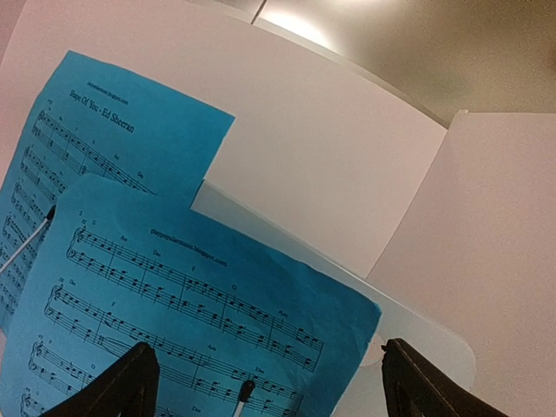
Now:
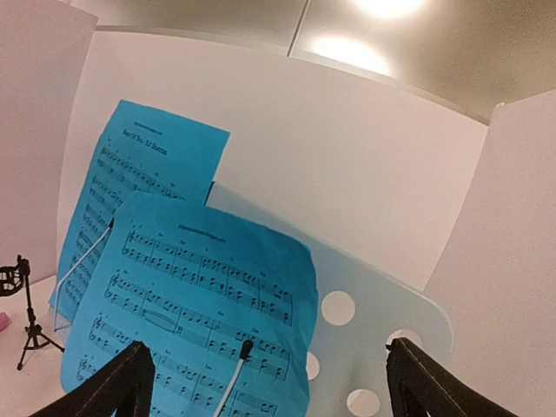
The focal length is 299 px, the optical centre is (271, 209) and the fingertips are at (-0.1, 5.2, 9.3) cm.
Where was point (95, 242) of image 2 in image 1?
[28, 236]
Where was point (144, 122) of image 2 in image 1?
[102, 85]
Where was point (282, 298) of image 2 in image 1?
[307, 343]
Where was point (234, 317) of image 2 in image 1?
[231, 354]
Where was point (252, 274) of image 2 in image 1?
[264, 311]
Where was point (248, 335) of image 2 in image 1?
[249, 375]
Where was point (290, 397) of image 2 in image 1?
out of view
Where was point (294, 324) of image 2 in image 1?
[318, 371]
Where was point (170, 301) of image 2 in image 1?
[139, 328]
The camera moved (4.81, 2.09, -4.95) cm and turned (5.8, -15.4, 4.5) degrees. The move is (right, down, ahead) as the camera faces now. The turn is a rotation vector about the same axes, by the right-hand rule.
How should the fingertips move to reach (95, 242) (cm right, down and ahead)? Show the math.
Same point in image 1: (28, 236)
Lens distortion: too large to triangulate
Depth ≈ 26.7 cm
Right of the camera ≈ -18.0 cm
Down from the camera ≈ 3.4 cm
Offset = (right, down, depth) − fingertips = (-18.0, 3.4, 26.7) − (-0.1, 5.2, 9.3) = (-17.9, -1.8, 17.4) cm
Would closing now pinch that exact spot? no
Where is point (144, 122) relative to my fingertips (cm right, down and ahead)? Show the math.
Same point in image 1: (102, 85)
Lens distortion: too large to triangulate
Depth ≈ 25.8 cm
Right of the camera ≈ -12.1 cm
Down from the camera ≈ -8.2 cm
Offset = (right, down, depth) − fingertips = (-12.1, -8.2, 25.8) − (-0.1, 5.2, 9.3) = (-12.0, -13.4, 16.5) cm
Would closing now pinch that exact spot? no
